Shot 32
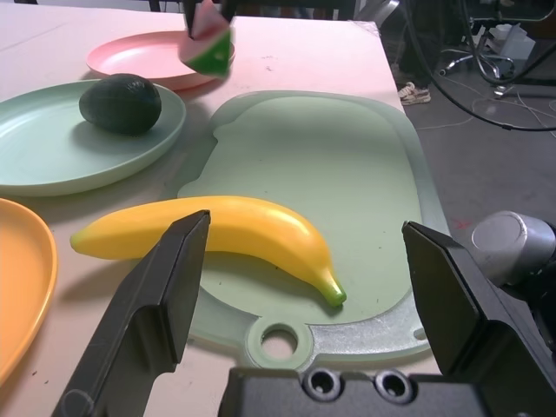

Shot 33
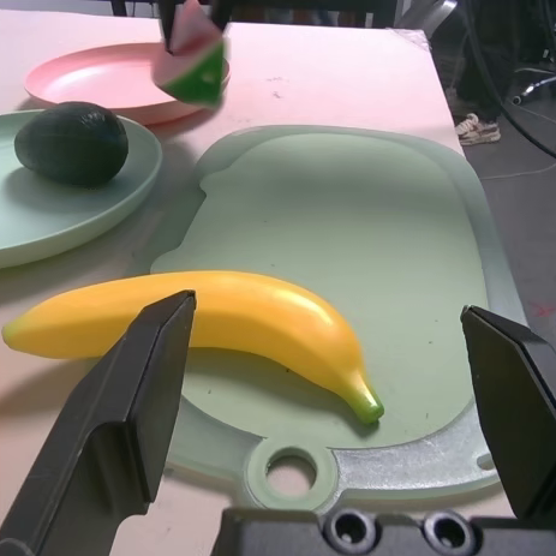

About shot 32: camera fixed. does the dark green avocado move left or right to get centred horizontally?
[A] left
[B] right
[B] right
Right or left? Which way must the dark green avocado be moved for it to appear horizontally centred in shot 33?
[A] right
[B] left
[A] right
